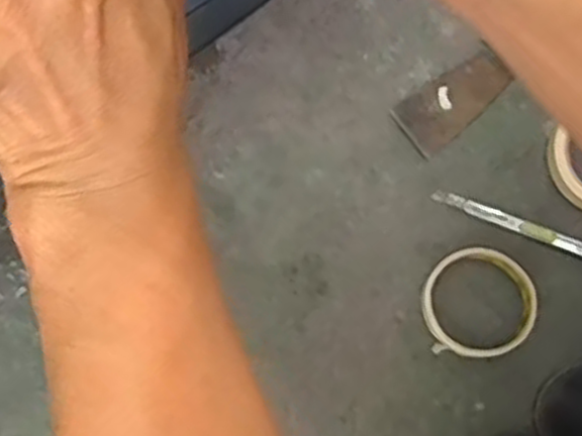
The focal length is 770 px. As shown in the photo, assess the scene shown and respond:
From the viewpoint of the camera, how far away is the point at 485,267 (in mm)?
617

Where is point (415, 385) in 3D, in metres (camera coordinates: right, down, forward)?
(0.097, 0.130, 0.596)

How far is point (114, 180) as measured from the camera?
24.5 cm

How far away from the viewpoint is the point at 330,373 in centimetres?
59.9

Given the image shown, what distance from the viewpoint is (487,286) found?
0.614 m

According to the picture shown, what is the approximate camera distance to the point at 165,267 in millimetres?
241

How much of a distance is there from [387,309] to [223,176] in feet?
0.561

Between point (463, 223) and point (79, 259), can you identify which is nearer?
point (79, 259)

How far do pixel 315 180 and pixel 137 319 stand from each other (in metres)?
0.404

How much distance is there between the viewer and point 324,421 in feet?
1.942

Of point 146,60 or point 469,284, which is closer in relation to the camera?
point 146,60

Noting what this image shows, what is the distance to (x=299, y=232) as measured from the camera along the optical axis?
2.043 ft

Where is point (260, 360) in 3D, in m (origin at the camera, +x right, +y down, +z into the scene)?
(-0.024, 0.111, 0.600)

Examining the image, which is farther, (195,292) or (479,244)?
(479,244)

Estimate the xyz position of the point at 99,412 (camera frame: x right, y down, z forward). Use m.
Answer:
(-0.057, 0.058, 0.232)

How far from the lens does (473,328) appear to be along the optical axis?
0.605m

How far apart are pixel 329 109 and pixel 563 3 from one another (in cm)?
42.1

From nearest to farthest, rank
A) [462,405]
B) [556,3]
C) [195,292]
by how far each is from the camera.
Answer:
[556,3], [195,292], [462,405]

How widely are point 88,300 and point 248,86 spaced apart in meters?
0.427

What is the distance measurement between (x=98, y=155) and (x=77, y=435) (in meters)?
0.085

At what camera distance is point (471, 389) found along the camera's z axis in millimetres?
598

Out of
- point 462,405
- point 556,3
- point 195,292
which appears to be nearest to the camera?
point 556,3

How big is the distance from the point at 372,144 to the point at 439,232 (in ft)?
0.297
